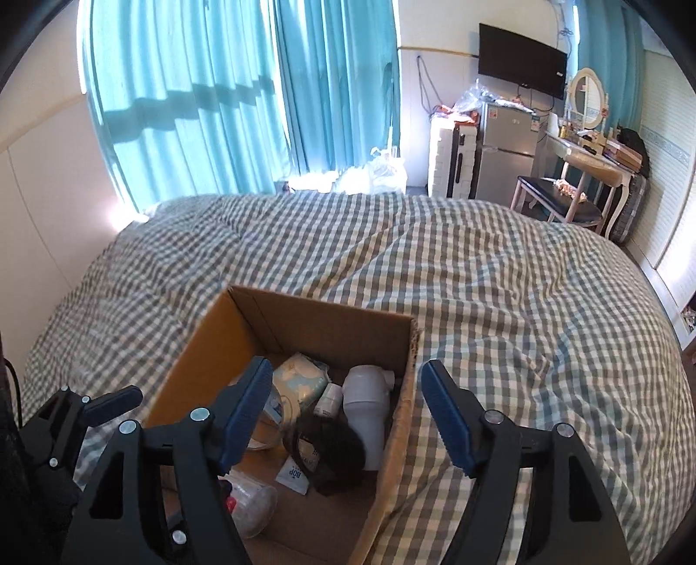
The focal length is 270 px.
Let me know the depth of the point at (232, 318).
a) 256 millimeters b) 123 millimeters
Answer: a
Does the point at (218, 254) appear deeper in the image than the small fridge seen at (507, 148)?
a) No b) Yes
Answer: a
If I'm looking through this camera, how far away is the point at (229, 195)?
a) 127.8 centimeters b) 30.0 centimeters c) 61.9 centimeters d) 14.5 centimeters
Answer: c
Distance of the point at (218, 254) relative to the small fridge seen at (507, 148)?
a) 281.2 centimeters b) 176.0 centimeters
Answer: b
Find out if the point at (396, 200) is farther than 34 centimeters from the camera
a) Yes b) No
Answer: a
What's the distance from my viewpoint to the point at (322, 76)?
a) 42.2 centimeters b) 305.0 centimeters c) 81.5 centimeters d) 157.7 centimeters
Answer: d
